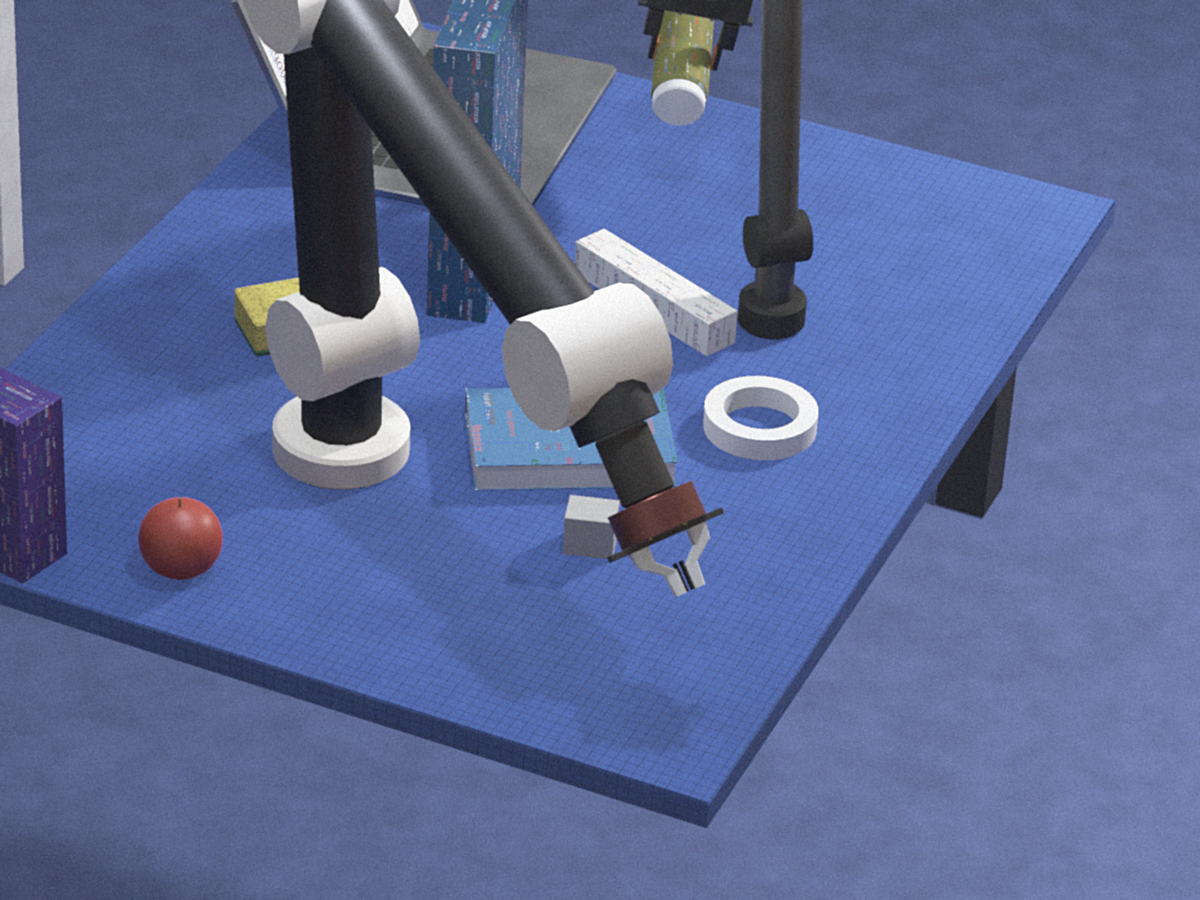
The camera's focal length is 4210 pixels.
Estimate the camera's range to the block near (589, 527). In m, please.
3.97 m
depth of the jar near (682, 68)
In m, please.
4.44 m
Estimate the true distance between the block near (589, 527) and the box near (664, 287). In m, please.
0.43 m
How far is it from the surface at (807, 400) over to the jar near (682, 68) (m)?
0.45 m
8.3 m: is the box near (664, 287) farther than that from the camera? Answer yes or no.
no
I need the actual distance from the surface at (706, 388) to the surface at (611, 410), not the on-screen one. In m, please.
0.62 m
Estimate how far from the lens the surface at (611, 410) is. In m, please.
3.63 m
